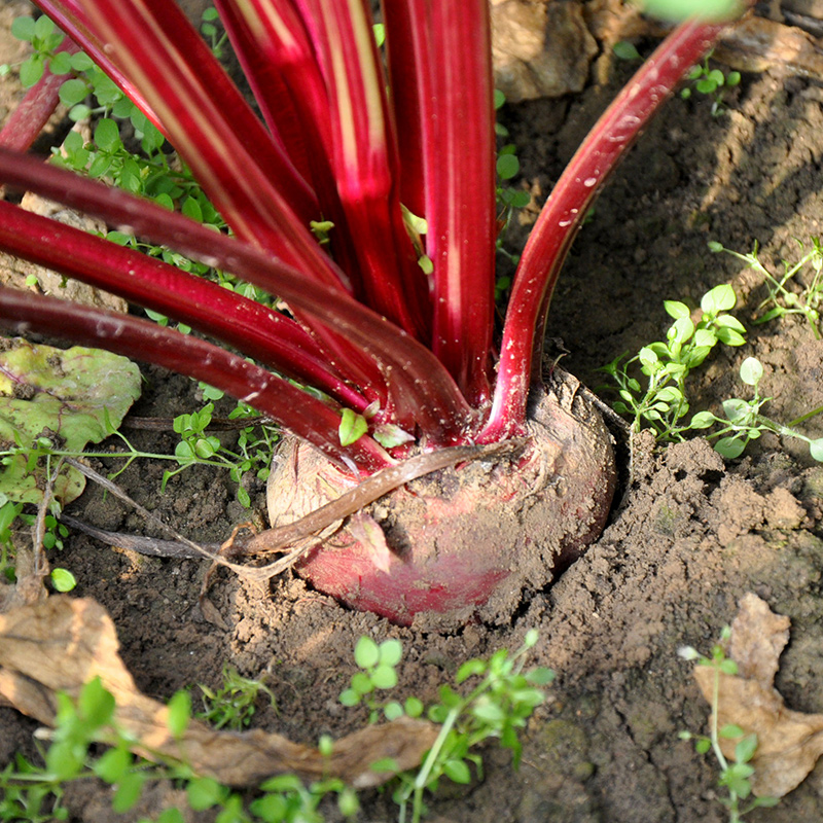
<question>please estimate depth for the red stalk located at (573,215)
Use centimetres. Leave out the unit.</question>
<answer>33.2</answer>
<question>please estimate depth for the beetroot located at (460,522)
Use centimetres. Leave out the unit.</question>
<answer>35.0</answer>
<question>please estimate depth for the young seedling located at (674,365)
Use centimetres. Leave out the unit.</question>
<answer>38.0</answer>
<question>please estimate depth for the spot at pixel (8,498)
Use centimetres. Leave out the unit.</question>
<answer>38.6</answer>
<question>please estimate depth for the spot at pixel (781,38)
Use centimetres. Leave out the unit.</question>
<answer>45.5</answer>
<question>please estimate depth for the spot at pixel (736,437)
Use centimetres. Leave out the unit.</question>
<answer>38.3</answer>
